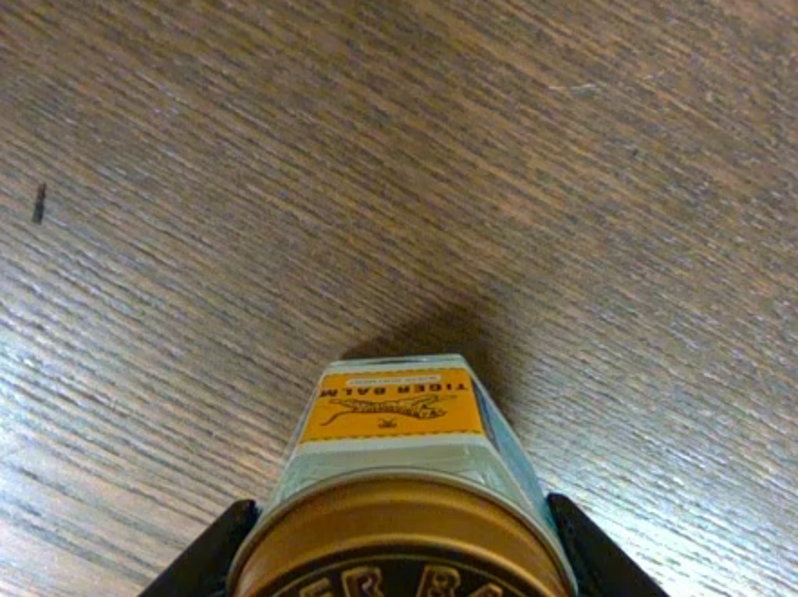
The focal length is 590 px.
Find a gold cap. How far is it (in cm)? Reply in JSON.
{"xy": [390, 560], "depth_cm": 5.9}
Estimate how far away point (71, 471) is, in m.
0.111
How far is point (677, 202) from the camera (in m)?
0.096
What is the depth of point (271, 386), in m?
0.106
